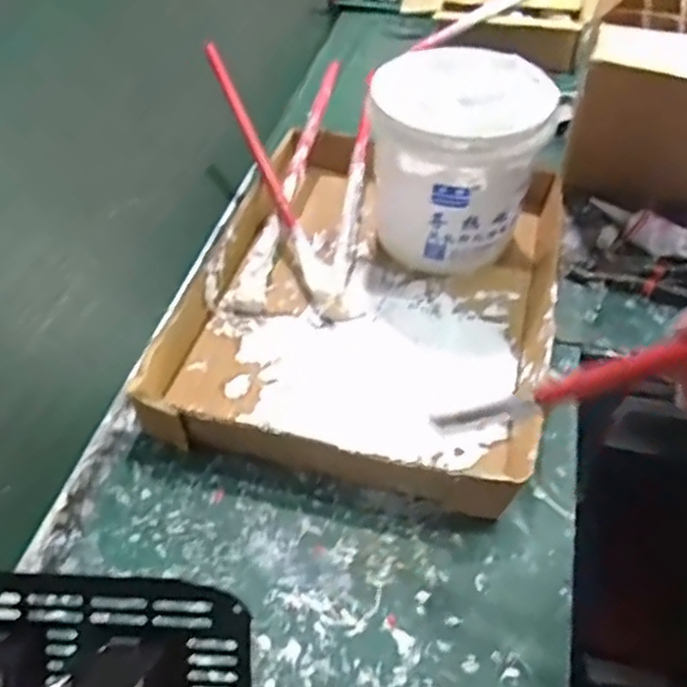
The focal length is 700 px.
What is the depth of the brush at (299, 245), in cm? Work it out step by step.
Edges: (213, 44), (326, 314)
Real size across the view ≈ 23.1 cm
Size in pixels = √((326 - 213)² + (314 - 44)²) = 293 px
Distance from the camera = focal length × real size / size in pixels = 700 × 23.1 / 293 = 55.2 cm
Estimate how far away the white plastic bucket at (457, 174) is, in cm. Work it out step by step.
Edges: (469, 47), (469, 273)
Real size across the view ≈ 16.4 cm
Size in pixels = 273 - 47 = 226 px
Distance from the camera = focal length × real size / size in pixels = 700 × 16.4 / 226 = 50.8 cm
